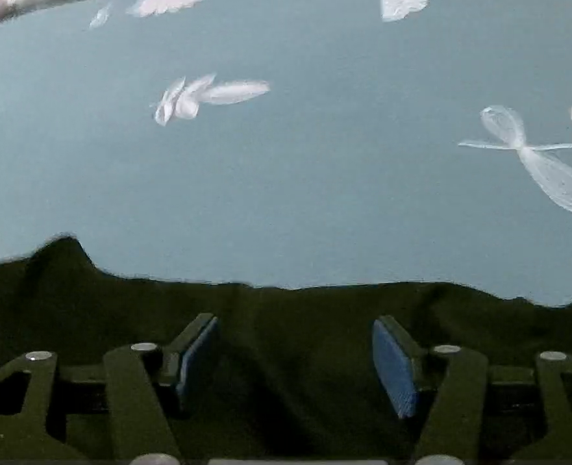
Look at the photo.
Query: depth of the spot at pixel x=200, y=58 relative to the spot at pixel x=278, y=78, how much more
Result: Just about 0.073m.
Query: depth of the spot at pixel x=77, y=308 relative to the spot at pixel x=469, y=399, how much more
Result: Just about 0.157m.
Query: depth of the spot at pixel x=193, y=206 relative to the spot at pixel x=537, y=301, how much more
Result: Just about 0.105m.
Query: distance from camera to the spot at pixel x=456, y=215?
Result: 0.270m.
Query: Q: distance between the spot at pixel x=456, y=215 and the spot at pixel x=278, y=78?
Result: Looks like 0.235m.
